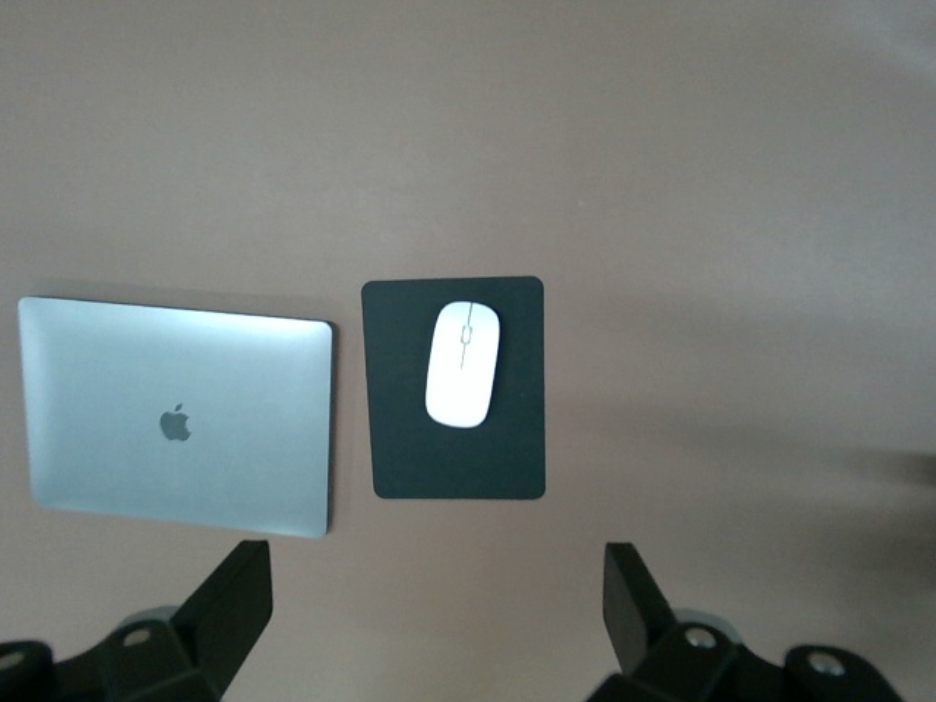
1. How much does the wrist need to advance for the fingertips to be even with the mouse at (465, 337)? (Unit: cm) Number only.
33.2
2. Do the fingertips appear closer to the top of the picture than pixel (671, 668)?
yes
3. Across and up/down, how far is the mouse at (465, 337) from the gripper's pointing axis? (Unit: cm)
0.4 right; 5.1 up
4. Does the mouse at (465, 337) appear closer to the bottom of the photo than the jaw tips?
no
